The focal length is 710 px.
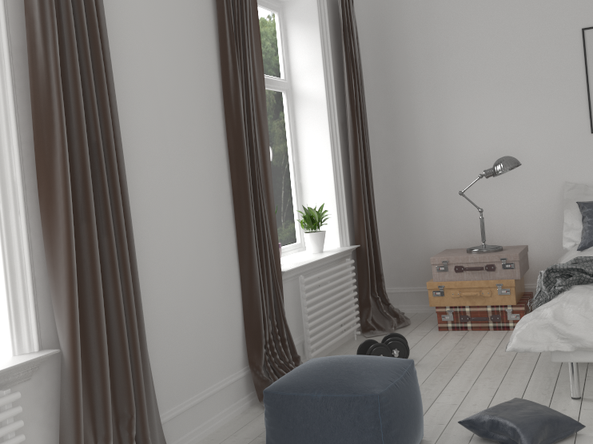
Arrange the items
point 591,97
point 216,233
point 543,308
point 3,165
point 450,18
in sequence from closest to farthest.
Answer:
point 3,165 < point 543,308 < point 216,233 < point 591,97 < point 450,18

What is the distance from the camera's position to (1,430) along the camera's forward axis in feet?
7.70

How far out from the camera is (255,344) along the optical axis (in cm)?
395

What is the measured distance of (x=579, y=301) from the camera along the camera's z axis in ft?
11.2

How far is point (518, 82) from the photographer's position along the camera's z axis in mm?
5545

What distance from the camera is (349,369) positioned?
2.94m

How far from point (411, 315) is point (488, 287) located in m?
1.01

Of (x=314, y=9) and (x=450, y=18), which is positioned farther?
(x=450, y=18)

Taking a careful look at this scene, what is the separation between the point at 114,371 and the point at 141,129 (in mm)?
1100

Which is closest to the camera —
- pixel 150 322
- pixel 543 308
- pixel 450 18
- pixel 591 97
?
pixel 150 322

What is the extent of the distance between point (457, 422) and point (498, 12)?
3538 millimetres

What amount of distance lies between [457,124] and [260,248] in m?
2.49

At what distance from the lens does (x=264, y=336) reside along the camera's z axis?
13.2ft

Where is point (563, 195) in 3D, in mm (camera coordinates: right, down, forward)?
(2094, -209, 5481)

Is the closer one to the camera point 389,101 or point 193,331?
point 193,331

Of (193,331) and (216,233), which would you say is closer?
(193,331)

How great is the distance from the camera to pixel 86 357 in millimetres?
2711

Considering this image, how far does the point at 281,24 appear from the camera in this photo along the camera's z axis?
5421 mm

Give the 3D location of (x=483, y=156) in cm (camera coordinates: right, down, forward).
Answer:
(153, -53, 571)

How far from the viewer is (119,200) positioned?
2826mm

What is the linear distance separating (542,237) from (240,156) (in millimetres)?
2847

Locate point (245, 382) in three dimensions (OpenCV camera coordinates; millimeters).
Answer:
(-277, 882, 3948)

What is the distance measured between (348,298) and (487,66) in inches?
87.1
